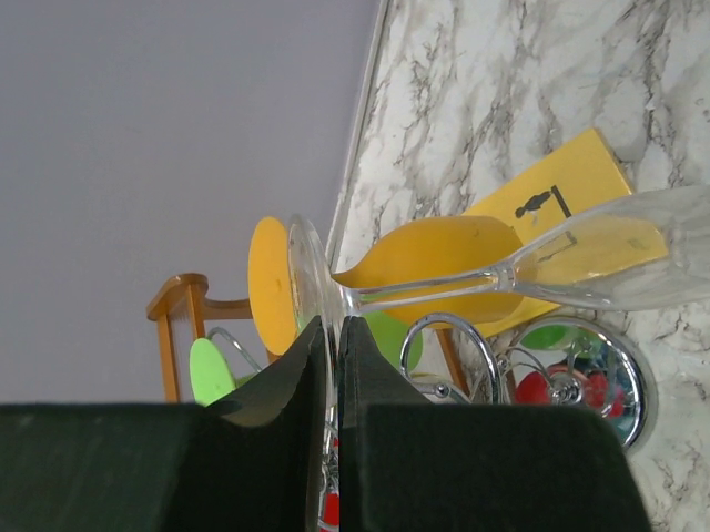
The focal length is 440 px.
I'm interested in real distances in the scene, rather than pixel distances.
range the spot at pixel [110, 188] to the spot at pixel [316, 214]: 30.7 cm.
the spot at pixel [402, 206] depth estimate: 62.3 cm.
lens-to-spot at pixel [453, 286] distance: 19.2 cm.
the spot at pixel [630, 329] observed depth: 40.4 cm.
